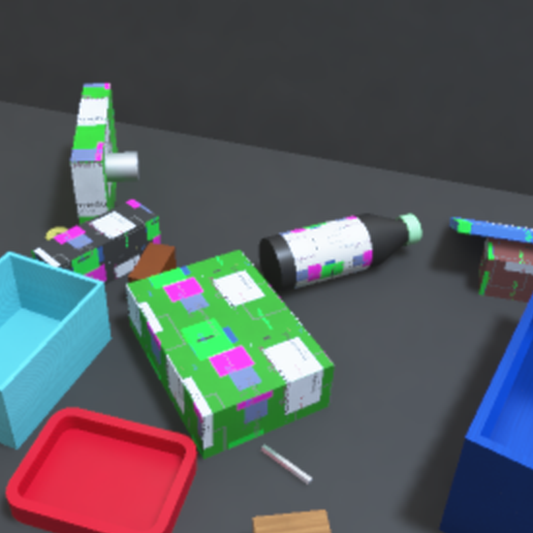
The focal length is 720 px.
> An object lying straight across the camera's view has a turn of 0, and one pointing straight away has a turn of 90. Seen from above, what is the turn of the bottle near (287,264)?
About 24 deg
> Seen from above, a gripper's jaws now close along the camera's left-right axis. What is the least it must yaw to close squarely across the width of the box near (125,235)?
About 42 deg
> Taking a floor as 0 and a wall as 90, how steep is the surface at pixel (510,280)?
About 90 deg
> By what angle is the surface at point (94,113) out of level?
About 0 deg
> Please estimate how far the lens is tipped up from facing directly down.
About 51 deg
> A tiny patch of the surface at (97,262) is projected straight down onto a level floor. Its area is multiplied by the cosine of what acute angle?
About 90 deg
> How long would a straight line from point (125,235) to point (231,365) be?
About 19.5 centimeters
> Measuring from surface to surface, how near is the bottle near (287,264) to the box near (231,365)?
About 2.4 centimeters
